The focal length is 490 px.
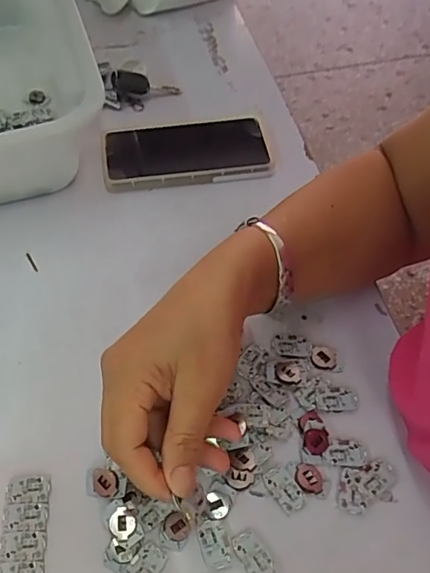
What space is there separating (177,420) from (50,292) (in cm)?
21.5

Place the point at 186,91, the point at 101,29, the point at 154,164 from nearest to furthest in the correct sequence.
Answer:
the point at 154,164
the point at 186,91
the point at 101,29

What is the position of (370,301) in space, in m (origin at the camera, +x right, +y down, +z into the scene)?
(0.125, 0.016, 0.417)

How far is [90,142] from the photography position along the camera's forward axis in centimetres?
51.5

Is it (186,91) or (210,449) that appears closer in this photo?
(210,449)

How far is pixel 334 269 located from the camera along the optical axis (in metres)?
0.361

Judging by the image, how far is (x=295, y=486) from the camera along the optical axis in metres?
0.316

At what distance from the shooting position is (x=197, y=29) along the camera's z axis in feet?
2.162

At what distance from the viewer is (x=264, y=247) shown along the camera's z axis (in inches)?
12.13

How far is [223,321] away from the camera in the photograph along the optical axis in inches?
10.60

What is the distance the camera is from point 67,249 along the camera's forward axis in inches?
17.57

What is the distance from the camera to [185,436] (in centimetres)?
25.5

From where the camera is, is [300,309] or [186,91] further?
[186,91]

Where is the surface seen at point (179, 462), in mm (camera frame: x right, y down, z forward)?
(-19, 96, 254)

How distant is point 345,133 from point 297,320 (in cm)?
150.4

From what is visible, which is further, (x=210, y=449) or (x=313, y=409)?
(x=313, y=409)

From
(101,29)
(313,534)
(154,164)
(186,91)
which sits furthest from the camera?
(101,29)

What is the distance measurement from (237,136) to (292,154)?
0.058m

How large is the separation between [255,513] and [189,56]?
52.2 centimetres

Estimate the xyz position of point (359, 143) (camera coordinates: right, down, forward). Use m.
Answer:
(0.456, -0.445, 1.756)

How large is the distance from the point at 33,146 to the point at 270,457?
302 millimetres

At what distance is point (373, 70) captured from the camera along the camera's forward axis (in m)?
1.965

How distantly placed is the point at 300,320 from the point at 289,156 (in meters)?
0.186
